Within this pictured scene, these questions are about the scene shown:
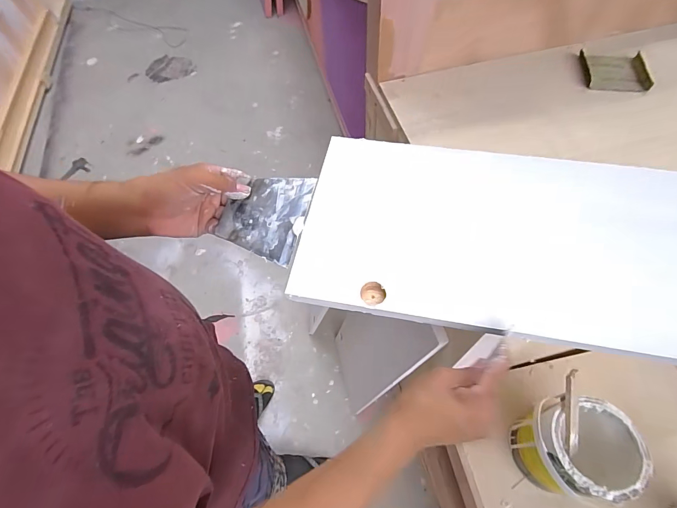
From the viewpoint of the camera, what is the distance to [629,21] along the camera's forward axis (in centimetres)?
73.2

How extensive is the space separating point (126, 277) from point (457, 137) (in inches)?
22.14

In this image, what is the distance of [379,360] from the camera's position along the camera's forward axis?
4.463 ft

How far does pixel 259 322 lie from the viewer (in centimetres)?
150.7

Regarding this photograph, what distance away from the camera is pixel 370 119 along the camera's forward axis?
2.716 ft

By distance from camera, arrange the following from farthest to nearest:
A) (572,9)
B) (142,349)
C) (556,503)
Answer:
(556,503) > (572,9) > (142,349)

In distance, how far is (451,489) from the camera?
1085 mm

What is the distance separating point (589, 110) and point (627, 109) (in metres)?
0.07

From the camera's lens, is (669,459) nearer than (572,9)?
No

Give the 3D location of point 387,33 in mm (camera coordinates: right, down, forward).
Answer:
(87, -392, 622)

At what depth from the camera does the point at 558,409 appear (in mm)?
654

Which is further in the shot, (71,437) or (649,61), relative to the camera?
(649,61)

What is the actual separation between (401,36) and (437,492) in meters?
1.28

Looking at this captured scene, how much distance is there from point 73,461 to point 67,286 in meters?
0.11

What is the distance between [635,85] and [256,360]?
55.09 inches

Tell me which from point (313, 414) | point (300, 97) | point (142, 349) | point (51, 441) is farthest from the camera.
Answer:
point (300, 97)

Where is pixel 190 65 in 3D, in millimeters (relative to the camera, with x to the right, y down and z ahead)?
(-1029, -1313, 2441)

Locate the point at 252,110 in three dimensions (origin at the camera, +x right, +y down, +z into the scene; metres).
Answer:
(-0.558, -0.933, 2.276)

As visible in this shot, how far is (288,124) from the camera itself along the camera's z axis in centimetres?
229.0

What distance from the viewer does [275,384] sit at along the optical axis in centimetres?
137.1

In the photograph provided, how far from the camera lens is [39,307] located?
21.4cm

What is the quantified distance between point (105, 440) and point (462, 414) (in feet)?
0.98

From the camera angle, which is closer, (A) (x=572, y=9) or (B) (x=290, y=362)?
(A) (x=572, y=9)
